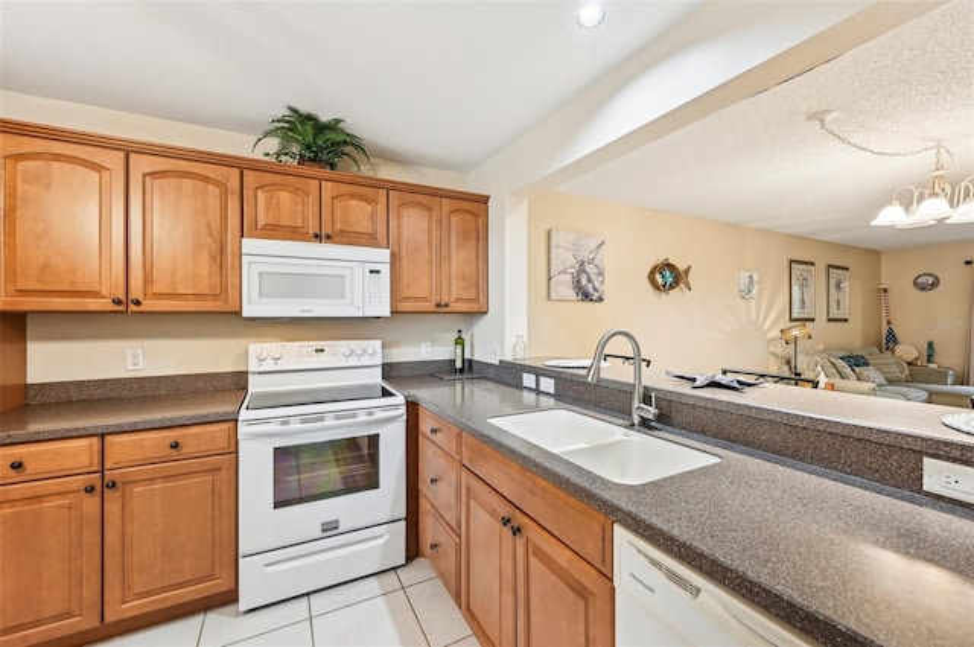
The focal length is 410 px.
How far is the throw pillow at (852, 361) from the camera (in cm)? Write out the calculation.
Edges: (840, 360), (867, 360)
Actual size ≈ 33.8 cm
Apparent size = 867 − 840 = 27 px
Distance from the camera = focal length × actual size / apparent size = 410 × 33.8 / 27 = 513.3 cm
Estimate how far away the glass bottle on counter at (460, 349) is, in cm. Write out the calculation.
Edges: (459, 329), (459, 374)
Actual size ≈ 32.1 cm
Apparent size = 374 − 329 = 45 px
Distance from the camera = focal length × actual size / apparent size = 410 × 32.1 / 45 = 292.5 cm
